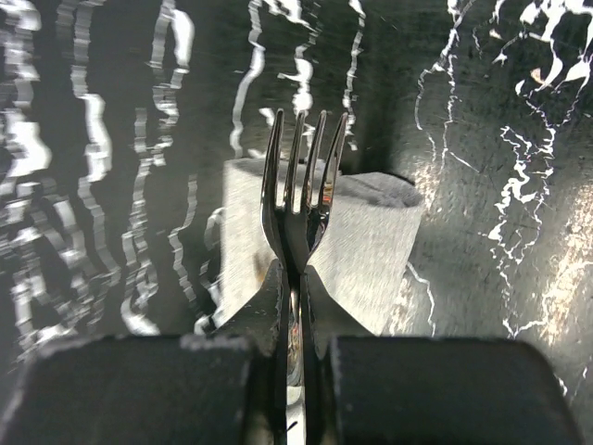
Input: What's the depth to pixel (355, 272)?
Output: 6.9 inches
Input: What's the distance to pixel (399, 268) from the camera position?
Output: 7.0 inches
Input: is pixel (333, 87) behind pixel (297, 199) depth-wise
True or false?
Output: True
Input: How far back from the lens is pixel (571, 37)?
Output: 6.3 inches
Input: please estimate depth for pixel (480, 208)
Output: 7.3 inches
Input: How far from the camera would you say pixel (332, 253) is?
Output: 6.9 inches
